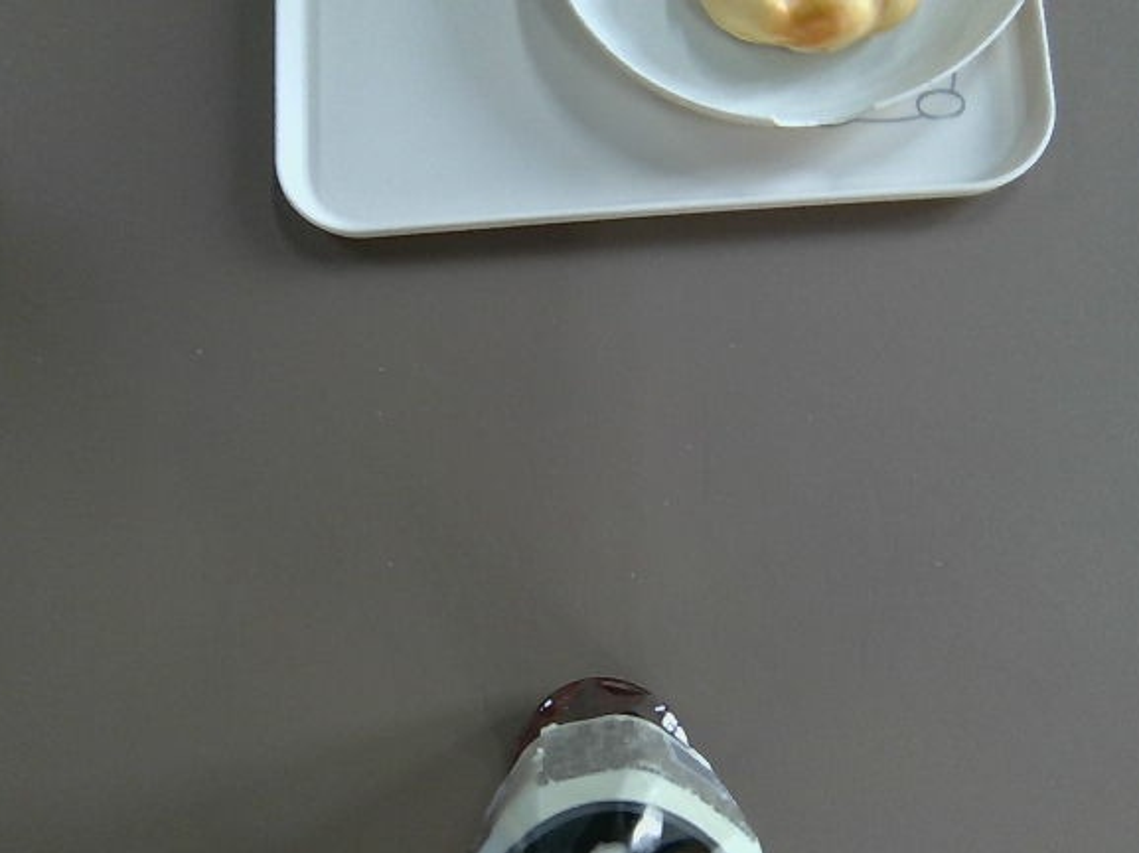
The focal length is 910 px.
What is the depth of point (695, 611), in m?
0.34
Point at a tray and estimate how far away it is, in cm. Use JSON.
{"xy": [429, 113], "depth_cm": 37.3}
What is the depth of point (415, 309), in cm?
36.5
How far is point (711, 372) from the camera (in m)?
0.35
